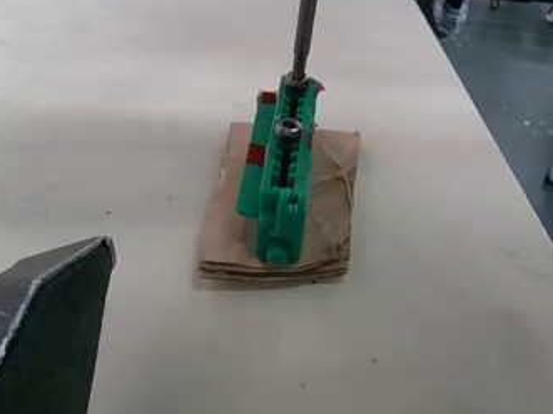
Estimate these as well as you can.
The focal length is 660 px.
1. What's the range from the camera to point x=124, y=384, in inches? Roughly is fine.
4
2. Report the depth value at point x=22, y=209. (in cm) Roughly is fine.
13
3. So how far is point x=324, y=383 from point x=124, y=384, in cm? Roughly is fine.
3
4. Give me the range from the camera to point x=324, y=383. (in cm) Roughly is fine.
10
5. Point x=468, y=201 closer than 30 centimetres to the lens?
Yes
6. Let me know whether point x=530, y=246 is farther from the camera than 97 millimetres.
Yes
